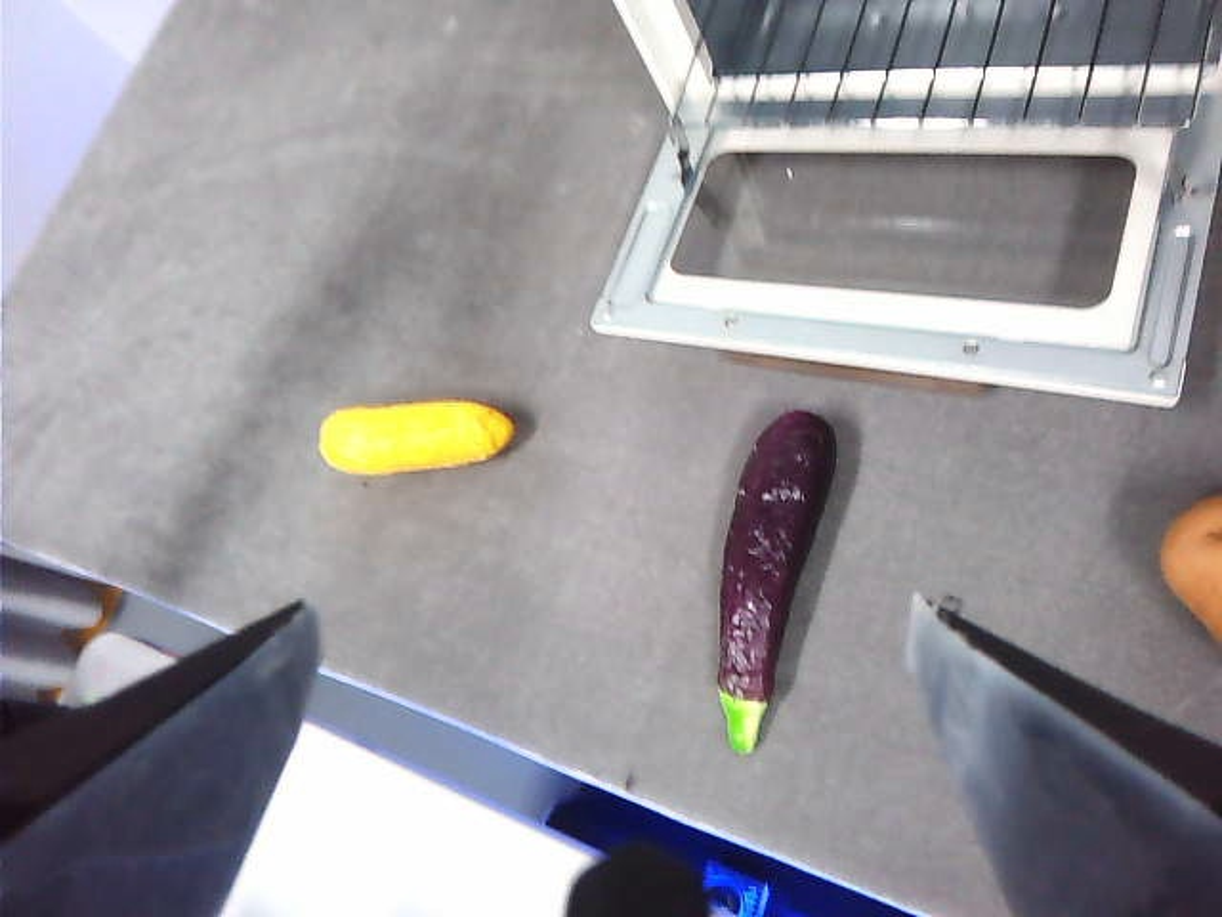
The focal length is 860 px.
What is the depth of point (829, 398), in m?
0.466
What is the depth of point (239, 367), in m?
0.657
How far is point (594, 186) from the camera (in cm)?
58.5
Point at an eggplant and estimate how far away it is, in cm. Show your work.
Location: (791, 463)
Opposite edges: (722, 707), (805, 410)
Span in the image = √((805 − 722)² + (707 − 410)²) = 308 px
Real span ≈ 15.2 cm
Depth = focal length × real span ÷ span in the image = 860 × 15.2 ÷ 308 = 42.4 cm
